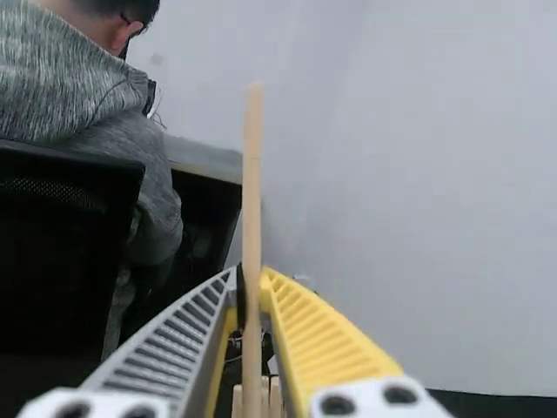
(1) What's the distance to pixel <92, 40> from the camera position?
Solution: Looks like 48.8 cm.
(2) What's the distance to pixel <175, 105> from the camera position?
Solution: Looks like 147.2 cm.
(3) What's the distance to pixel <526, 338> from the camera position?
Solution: Looks like 70.1 cm.
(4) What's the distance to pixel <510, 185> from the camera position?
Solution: Looks like 75.7 cm.
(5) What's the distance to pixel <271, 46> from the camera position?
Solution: Looks like 140.4 cm.
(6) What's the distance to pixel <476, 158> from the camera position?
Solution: Looks like 83.1 cm.
